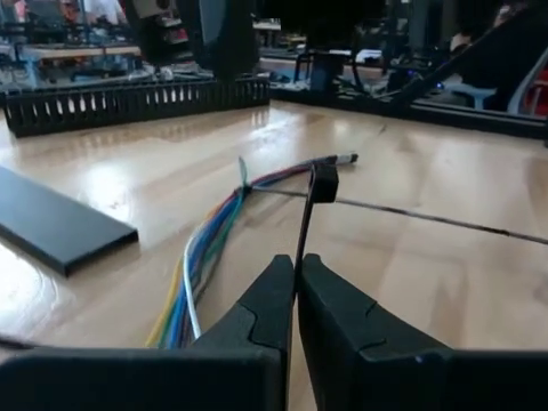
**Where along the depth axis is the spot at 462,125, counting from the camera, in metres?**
Roughly 0.586 metres.

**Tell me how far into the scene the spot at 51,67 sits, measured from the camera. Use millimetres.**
3389 millimetres or so.

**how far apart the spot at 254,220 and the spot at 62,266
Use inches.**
~5.0 inches

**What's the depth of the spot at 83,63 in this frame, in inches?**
139.5 inches or so.

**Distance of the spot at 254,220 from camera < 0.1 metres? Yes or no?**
no

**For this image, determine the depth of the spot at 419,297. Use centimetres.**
I'd estimate 20.5 centimetres.

